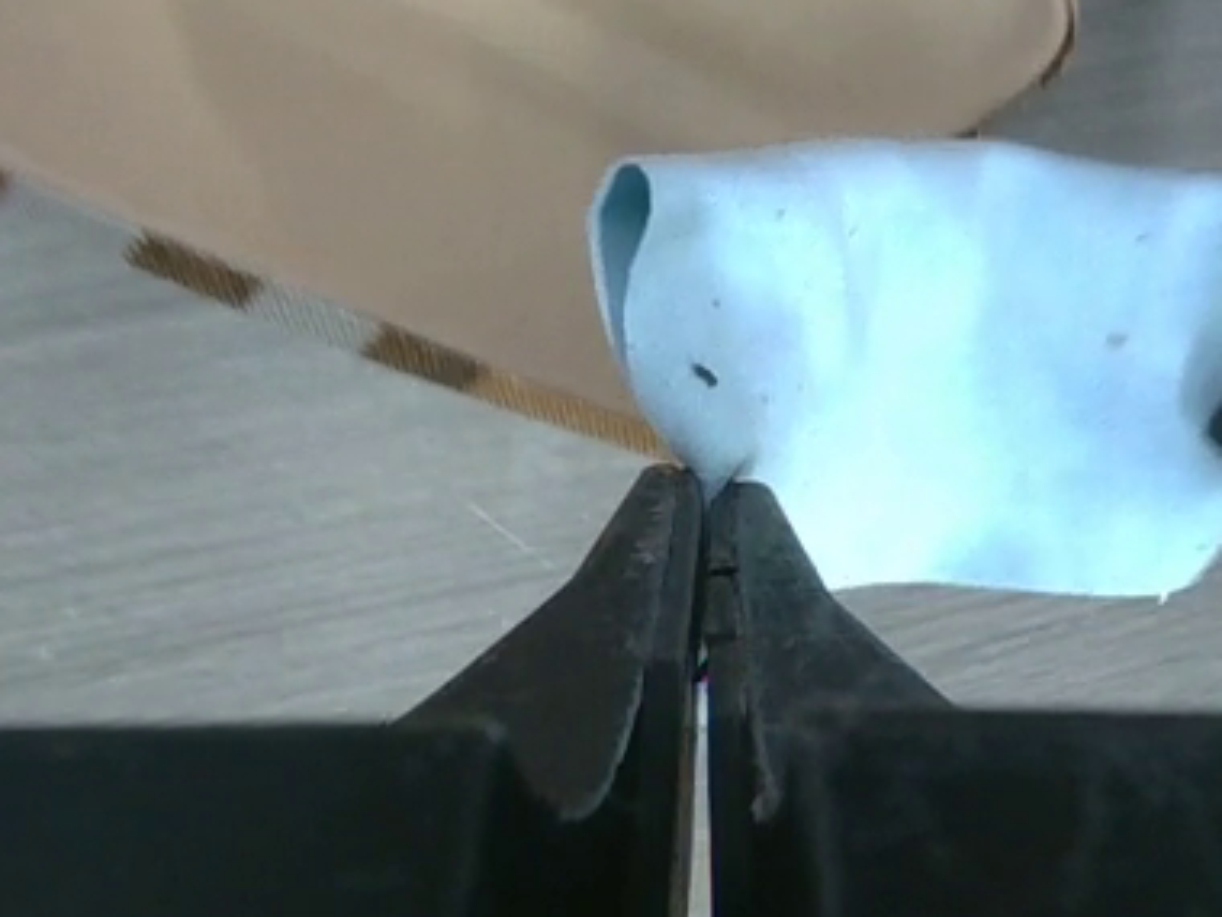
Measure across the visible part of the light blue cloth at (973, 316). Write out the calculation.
Real size ≈ 5.8 cm
Endpoints: (963, 582), (981, 142)
Apparent size = √((981 - 963)² + (582 - 142)²) = 440 px
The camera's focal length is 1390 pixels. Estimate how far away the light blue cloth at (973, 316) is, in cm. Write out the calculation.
Distance = focal length · real size / apparent size = 1390 · 5.8 / 440 = 18.3 cm
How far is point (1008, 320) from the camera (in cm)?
18.5
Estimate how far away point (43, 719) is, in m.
0.248
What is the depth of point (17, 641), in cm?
24.2
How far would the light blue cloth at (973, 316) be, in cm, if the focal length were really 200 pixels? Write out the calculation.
Distance = focal length · real size / apparent size = 200 · 5.8 / 440 = 2.6 cm
